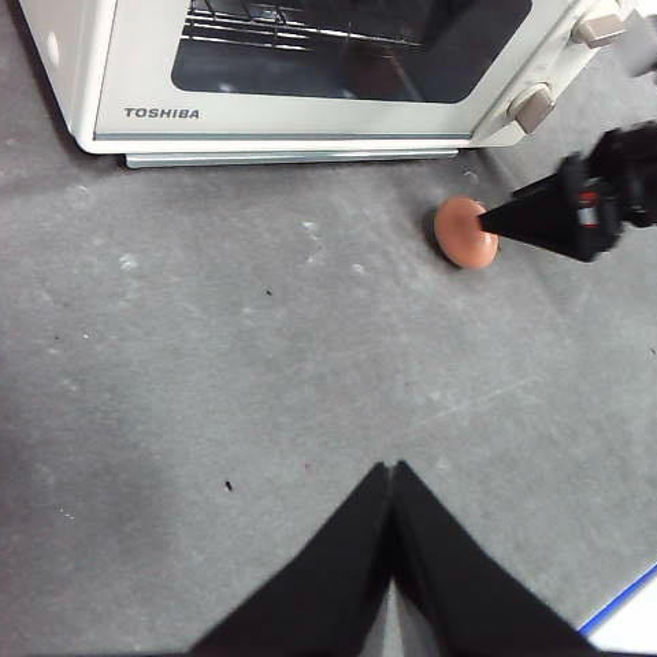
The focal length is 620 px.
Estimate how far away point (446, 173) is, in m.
0.538
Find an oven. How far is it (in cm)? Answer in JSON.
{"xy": [149, 117], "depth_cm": 33.9}
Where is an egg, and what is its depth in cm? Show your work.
Pixel: (464, 232)
Edge pixels: (449, 198), (480, 269)
Span in the image = √((480 - 449)² + (269 - 198)²) = 77 px
True span ≈ 5.9 cm
Depth = focal length · true span / span in the image = 620 · 5.9 / 77 = 47.5 cm
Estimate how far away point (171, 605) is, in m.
0.272
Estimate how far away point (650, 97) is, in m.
0.855
